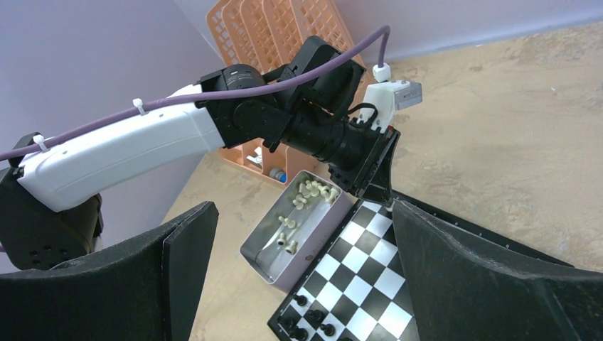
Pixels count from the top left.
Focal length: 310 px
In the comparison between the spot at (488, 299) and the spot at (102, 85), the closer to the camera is the spot at (488, 299).
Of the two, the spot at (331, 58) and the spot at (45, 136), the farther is the spot at (45, 136).
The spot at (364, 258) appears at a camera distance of 45 centimetres.
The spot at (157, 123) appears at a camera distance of 28 centimetres.
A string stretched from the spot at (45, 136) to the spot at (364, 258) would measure 71 centimetres.
